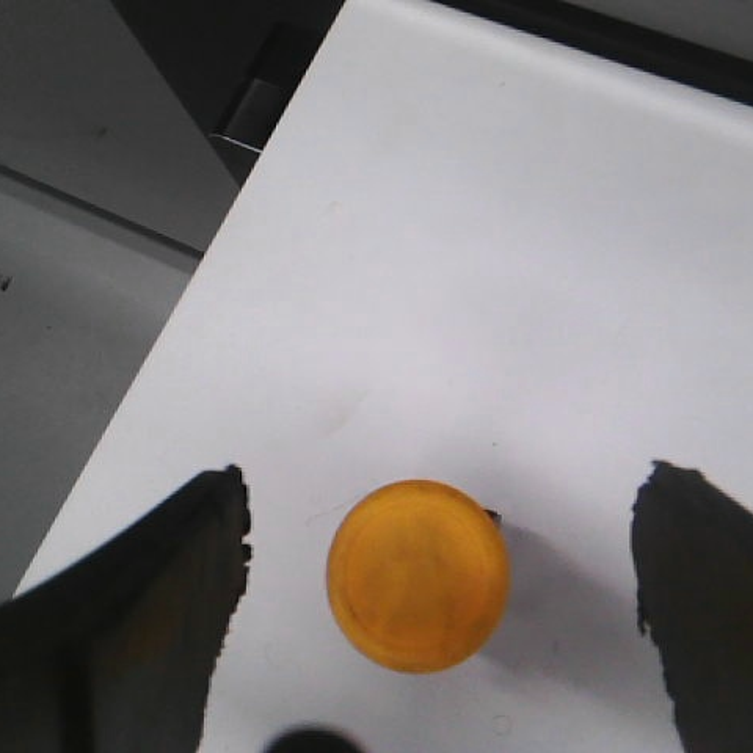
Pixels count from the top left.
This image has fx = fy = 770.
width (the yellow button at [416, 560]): 3.8 centimeters
